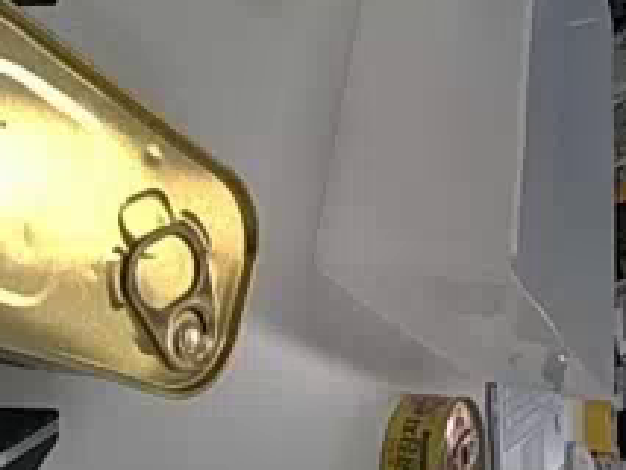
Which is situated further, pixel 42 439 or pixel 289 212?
pixel 289 212

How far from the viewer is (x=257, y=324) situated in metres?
0.248

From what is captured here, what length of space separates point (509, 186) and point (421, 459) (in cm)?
15.4

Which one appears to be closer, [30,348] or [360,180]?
[30,348]

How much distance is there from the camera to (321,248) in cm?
28.5

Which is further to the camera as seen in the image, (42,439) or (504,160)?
(504,160)

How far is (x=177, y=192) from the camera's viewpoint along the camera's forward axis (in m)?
0.164

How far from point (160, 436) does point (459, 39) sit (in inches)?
8.09

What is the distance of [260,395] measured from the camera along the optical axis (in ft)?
0.811

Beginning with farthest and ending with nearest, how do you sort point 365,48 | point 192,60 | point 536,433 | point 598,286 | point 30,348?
point 536,433, point 598,286, point 365,48, point 192,60, point 30,348

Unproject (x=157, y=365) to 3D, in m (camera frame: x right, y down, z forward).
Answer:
(-0.036, 0.030, 0.152)

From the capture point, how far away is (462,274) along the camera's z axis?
24.6 cm

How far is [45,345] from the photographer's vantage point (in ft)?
0.428

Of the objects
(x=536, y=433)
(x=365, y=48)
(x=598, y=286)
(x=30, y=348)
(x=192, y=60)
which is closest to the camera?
(x=30, y=348)

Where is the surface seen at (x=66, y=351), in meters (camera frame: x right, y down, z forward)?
(-0.050, 0.023, 0.133)

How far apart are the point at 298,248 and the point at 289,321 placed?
3.1cm

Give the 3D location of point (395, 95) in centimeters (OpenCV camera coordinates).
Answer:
(3.8, -6.5, 29.2)

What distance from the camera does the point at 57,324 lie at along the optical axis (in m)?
0.131

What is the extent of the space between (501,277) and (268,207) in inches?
3.71

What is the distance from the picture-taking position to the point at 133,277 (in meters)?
0.148

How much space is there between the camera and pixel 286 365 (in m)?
0.263

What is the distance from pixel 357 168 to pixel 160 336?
15.6 centimetres
